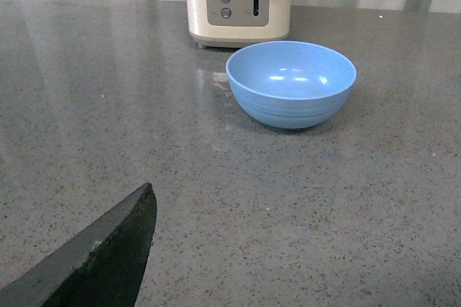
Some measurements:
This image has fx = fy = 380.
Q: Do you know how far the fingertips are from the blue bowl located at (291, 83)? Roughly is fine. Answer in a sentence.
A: The blue bowl located at (291, 83) sits 0.35 meters from the gripper's fingertips.
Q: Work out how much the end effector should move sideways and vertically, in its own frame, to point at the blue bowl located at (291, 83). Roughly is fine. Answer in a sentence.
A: It's 0.01 meters right and 0.12 meters down in the gripper's frame.
